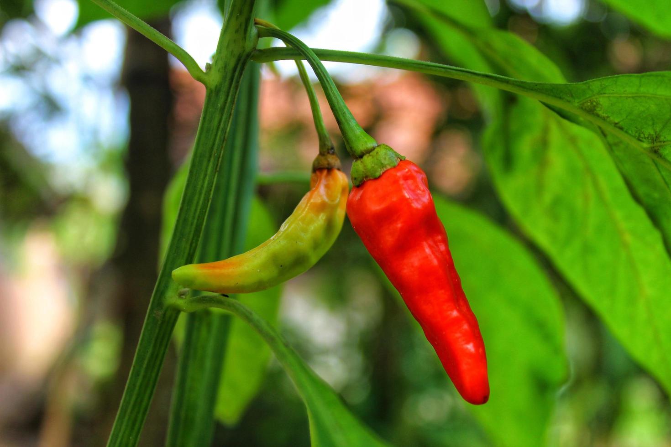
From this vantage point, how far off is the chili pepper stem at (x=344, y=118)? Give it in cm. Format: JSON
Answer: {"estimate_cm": 11.9}
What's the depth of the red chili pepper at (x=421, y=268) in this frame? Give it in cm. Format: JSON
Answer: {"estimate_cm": 11.9}
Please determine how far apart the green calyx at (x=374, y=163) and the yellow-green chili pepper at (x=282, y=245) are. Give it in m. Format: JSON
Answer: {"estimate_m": 0.017}
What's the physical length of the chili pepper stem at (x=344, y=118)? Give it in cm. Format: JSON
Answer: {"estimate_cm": 2.7}
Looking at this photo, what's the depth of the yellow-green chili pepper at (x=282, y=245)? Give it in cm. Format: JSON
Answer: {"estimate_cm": 11.7}
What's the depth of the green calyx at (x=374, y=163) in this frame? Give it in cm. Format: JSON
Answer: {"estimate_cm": 12.0}
